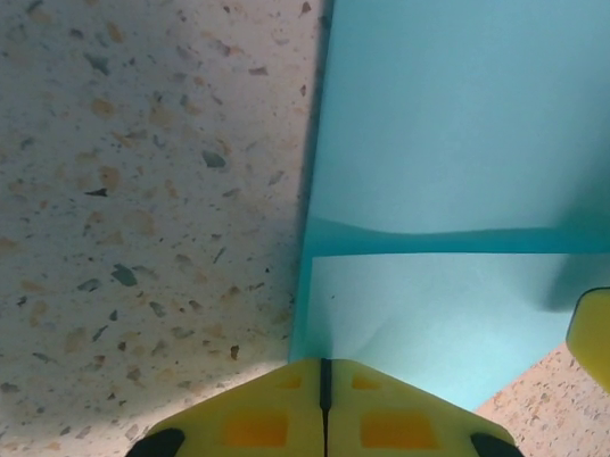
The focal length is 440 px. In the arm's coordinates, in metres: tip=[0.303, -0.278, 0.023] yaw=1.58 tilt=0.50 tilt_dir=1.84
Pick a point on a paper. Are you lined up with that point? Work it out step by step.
Paper: at (504, 101)
Going straight down, the gripper lands at: (303, 351)
Error right in the image ≈ 0.046 m
Error up in the image ≈ 0.055 m
Image right, in the arm's axes = (cos(yaw), sin(yaw)) = (cos(1.58), sin(1.58)) = (-0.009, 1.000)
Image up, in the arm's axes = (-sin(yaw), cos(yaw)) = (-1.000, -0.009)
Move = error right · image right + error up · image up = 0.046 · (-0.009, 1.000) + 0.055 · (-1.000, -0.009) = (-0.055, 0.046) m
New position = tip + move = (0.303, -0.278) + (-0.055, 0.046) = (0.248, -0.232) m
Length of the move = √((-0.055)² + 0.046²) = 0.072 m
Lined up (within 0.02 m)? 0.072 ≥ 0.02, so no
